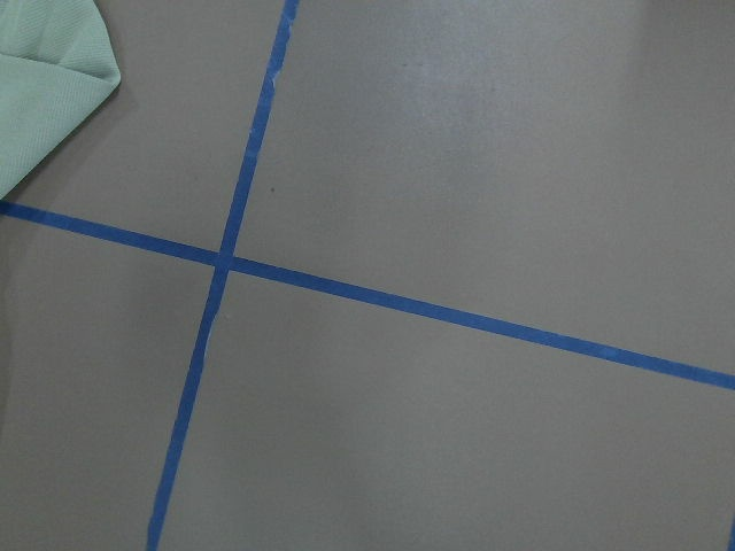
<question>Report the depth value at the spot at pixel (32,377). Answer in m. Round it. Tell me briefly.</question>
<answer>Depth: 0.37 metres.</answer>
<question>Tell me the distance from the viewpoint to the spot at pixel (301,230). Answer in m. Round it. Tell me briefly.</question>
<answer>It's 0.38 metres away.</answer>
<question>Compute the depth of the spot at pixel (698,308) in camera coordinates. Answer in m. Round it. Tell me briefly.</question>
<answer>About 0.38 metres from the camera.</answer>
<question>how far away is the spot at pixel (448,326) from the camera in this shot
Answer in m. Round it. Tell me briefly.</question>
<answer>It's 0.38 metres away.</answer>
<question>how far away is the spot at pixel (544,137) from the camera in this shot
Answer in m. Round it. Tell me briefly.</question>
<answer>It's roughly 0.38 metres from the lens.</answer>
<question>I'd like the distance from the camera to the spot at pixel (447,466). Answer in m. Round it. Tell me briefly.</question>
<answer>Around 0.37 metres.</answer>
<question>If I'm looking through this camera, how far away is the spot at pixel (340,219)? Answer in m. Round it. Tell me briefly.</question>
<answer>I'd say 0.38 metres.</answer>
